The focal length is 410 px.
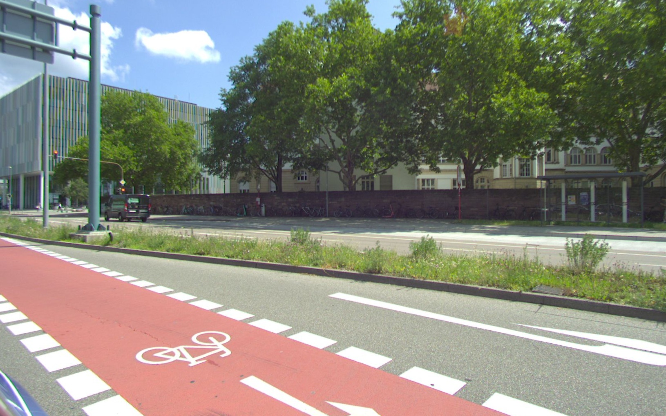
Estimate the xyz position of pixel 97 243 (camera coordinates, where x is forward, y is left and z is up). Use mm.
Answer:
(12298, 6996, -1034)

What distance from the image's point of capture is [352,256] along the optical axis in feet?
27.9

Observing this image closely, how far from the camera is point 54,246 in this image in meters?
13.0

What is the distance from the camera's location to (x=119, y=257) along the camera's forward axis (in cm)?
1032

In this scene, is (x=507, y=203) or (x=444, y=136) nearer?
(x=444, y=136)

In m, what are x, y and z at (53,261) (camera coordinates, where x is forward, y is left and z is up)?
(9.95, 6.68, -1.23)

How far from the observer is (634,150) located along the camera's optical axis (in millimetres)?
28244

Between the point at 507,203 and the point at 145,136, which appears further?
the point at 145,136

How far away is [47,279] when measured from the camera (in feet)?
25.2

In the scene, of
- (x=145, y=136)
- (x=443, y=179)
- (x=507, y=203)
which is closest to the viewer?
(x=507, y=203)

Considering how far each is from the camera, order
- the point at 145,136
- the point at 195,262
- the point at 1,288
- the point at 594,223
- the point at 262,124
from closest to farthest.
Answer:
the point at 1,288
the point at 195,262
the point at 594,223
the point at 262,124
the point at 145,136

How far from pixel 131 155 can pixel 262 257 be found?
45.8m

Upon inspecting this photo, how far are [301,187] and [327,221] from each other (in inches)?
1142

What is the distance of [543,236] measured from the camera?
57.9 ft

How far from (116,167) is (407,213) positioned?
36.3 metres

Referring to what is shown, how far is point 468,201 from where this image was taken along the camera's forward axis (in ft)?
98.8

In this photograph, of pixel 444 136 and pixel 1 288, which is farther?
pixel 444 136

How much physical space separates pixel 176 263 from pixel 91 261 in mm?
2157

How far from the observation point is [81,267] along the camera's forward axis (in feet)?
29.0

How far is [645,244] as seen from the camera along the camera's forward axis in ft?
46.9

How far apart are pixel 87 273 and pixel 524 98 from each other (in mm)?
22161

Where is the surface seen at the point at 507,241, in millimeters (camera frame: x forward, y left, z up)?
(16515, -7115, -1328)

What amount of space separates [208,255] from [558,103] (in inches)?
972
